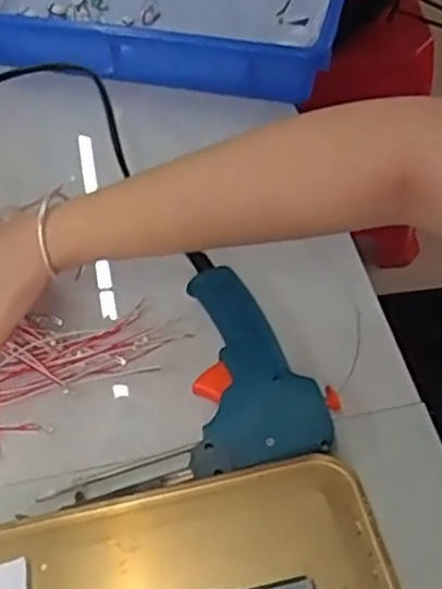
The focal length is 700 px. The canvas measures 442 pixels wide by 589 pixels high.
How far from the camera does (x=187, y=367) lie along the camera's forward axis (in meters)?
0.46

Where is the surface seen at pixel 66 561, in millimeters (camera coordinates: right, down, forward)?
(-74, 128, 331)

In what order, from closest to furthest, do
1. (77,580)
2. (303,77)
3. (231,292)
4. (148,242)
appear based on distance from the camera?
(77,580) < (148,242) < (231,292) < (303,77)

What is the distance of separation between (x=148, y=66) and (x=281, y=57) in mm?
119

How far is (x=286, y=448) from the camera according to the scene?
400mm

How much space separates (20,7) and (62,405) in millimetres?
464

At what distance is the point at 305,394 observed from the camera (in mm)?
427

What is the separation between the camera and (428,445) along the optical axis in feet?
1.40

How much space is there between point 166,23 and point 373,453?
0.47 metres

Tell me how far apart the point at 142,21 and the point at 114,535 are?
50.9cm

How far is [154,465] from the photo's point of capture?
1.342 ft

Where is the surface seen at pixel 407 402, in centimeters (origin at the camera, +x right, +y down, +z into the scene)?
(11.7, 6.8, 44.9)

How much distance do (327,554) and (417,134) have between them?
20.8 cm

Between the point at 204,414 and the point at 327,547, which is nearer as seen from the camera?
the point at 327,547

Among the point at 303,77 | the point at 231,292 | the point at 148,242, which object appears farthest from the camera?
the point at 303,77

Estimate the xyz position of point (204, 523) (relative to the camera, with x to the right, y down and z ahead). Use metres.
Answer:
(-0.008, 0.111, 0.340)

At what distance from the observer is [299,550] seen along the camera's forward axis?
333mm

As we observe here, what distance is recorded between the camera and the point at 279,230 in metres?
0.40

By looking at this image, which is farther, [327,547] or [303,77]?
[303,77]

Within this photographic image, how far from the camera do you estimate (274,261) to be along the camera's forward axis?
1.650ft

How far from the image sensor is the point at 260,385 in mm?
433

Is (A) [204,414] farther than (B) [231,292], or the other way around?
(B) [231,292]

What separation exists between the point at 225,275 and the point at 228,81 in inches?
8.09
